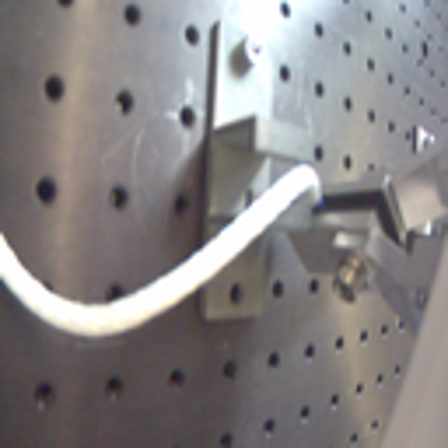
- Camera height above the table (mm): 113
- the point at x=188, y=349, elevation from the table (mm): 0
